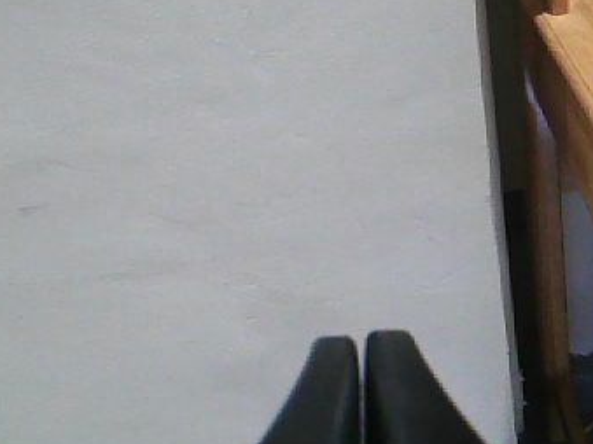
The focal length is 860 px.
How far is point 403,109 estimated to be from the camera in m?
0.794

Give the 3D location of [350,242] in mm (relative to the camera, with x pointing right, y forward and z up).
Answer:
(55, 875, -20)

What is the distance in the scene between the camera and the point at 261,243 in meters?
0.879

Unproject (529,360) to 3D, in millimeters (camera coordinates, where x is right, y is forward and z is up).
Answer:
(337, 1255, -202)

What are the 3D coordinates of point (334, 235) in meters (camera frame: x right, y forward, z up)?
(0.039, 0.871, -0.013)

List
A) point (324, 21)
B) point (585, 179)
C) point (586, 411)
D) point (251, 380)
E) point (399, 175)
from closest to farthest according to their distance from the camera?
1. point (585, 179)
2. point (324, 21)
3. point (399, 175)
4. point (251, 380)
5. point (586, 411)

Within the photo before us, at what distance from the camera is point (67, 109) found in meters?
0.804

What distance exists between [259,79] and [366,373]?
27.34 inches

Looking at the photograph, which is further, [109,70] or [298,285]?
[298,285]

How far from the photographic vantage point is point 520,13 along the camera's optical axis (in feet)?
2.756

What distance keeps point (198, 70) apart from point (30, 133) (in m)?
0.169

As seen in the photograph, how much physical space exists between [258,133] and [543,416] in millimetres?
690

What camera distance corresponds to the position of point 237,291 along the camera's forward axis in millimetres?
909

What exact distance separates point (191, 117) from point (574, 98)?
1.137 feet

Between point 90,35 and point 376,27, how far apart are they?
0.250 meters

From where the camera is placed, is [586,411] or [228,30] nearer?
[228,30]

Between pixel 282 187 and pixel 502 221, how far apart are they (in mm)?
228

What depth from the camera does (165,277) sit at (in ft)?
2.961

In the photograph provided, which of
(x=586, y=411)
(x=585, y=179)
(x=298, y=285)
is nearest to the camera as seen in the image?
(x=585, y=179)

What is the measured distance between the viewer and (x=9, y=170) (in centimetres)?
84.0

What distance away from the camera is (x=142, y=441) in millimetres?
1023

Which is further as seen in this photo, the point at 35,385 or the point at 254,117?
the point at 35,385

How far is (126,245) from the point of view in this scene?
88.2 cm
